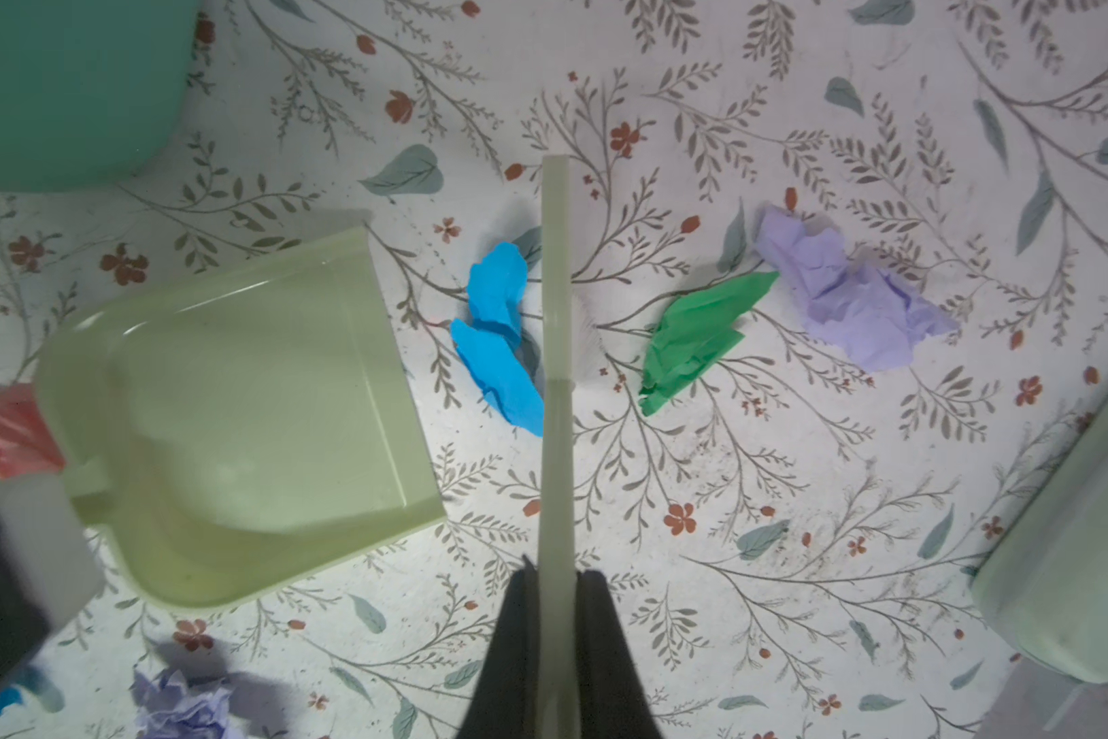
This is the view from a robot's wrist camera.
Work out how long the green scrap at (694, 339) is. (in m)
The actual length of the green scrap at (694, 339) is close to 0.071 meters.

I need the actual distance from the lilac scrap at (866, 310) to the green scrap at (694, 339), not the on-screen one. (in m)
distance from the lilac scrap at (866, 310) to the green scrap at (694, 339) is roughly 0.083 meters

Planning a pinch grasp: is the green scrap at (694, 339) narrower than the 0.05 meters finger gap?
Yes.

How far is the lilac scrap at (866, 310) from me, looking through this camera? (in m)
Measured from the camera, the lilac scrap at (866, 310) is 0.214 meters away.

